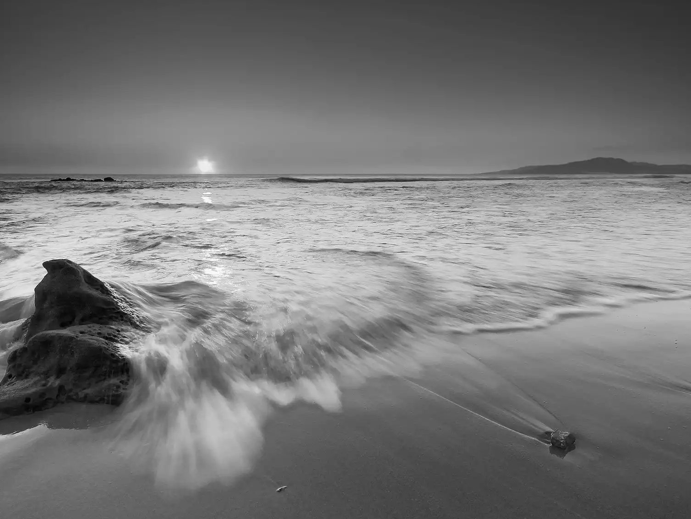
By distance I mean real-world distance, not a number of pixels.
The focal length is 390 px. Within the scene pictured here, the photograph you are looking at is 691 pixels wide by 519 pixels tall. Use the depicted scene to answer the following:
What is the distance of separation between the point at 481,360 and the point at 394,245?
163 inches

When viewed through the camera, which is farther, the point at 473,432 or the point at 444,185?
the point at 444,185

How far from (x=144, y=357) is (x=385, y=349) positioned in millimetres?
1691

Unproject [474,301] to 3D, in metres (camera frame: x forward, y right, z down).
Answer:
(3.93, 1.29, 0.43)

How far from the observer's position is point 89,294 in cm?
270

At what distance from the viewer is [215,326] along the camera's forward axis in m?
3.14

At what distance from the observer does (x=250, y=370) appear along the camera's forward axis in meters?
2.64

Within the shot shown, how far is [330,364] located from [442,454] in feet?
3.69

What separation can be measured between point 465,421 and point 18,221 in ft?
39.3

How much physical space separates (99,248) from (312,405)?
18.5 feet

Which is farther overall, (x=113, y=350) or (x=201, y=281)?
(x=201, y=281)

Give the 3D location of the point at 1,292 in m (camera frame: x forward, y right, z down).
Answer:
(3.92, -3.50, 0.34)

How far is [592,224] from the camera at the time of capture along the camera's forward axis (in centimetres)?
919

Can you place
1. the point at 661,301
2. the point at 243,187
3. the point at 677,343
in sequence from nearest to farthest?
the point at 677,343 < the point at 661,301 < the point at 243,187

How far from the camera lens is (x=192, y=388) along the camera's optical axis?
237 centimetres

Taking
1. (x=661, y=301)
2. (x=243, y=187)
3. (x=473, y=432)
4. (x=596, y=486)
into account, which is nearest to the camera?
(x=596, y=486)

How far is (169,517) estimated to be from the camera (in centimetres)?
144

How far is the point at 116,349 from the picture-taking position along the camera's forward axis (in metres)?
2.43

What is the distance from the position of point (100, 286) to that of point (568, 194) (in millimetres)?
22684

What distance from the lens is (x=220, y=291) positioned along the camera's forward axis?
12.8ft

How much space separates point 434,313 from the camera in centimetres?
366

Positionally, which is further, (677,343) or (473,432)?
(677,343)

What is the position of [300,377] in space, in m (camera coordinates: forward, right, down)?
(2.59, -0.30, 0.79)
